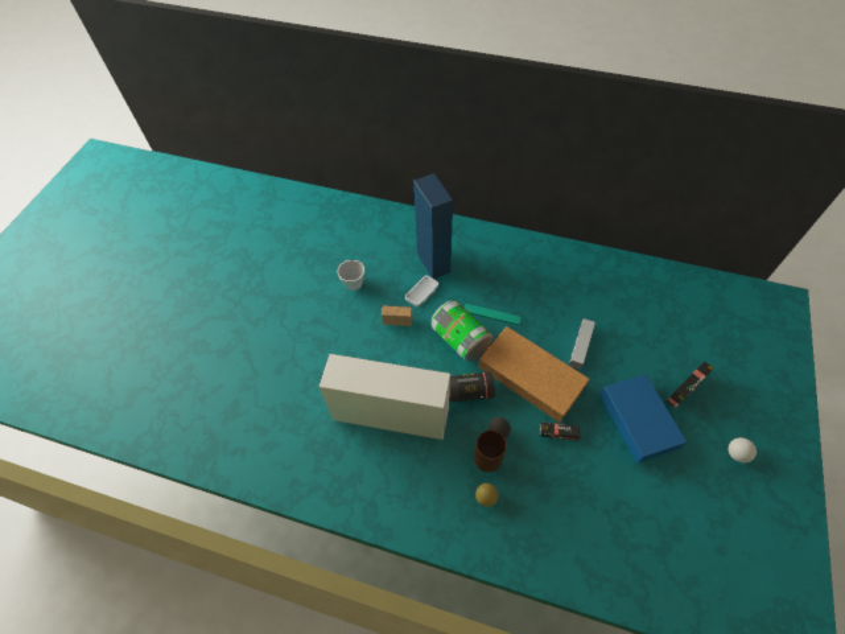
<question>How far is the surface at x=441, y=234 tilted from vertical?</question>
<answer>0 degrees</answer>
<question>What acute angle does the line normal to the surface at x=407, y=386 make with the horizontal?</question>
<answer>90 degrees</answer>
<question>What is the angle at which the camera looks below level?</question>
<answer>57 degrees</answer>
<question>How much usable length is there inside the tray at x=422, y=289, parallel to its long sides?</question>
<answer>7.1 cm</answer>
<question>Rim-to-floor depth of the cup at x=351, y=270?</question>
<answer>4.5 cm</answer>
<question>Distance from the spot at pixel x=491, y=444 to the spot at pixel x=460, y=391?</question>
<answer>11.1 cm</answer>
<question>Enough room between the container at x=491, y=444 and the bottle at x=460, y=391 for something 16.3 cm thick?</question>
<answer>no</answer>
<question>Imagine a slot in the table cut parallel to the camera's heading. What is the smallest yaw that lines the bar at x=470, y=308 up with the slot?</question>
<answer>71 degrees</answer>
